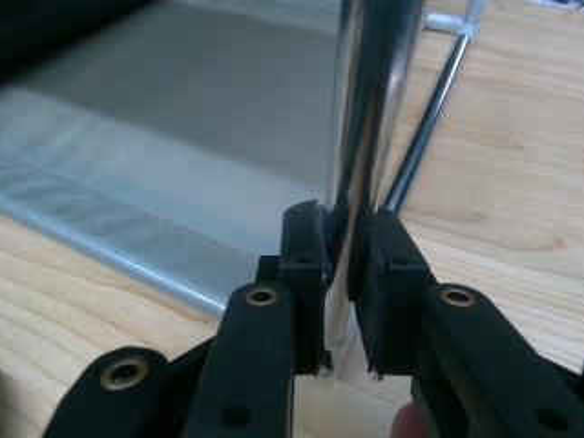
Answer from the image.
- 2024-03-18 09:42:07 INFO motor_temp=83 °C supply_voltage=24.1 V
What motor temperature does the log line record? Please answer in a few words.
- 83 °C
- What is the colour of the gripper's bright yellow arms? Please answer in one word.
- Black
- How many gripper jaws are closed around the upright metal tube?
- Two jaws
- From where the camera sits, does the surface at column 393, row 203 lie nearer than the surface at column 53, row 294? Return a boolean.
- False
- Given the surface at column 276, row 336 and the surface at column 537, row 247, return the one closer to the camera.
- The surface at column 276, row 336
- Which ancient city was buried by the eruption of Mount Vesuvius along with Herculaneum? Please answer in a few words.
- Pompeii
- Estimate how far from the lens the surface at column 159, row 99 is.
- 24.0 cm
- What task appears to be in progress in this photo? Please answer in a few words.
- Gripping part of a metal-tube frame
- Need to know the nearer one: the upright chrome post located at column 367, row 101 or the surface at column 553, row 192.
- The upright chrome post located at column 367, row 101
